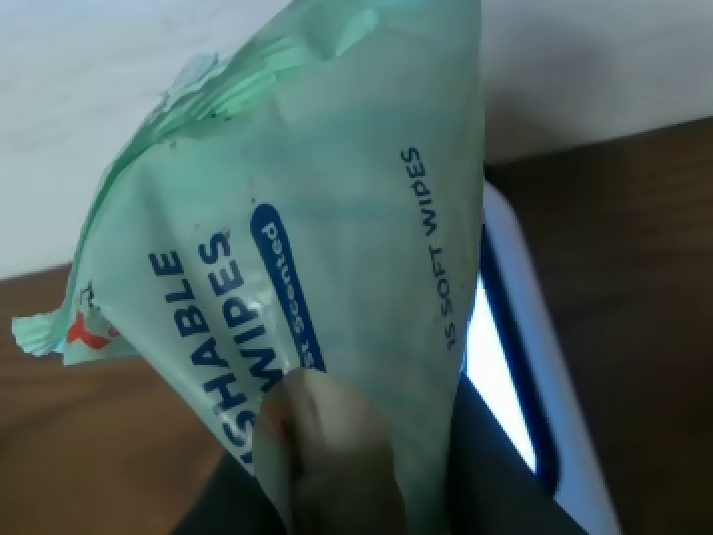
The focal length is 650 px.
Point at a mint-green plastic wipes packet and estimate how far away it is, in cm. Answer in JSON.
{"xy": [283, 231], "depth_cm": 7.2}
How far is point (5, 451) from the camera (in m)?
0.281
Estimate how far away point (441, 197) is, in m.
0.082
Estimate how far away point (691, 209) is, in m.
0.242
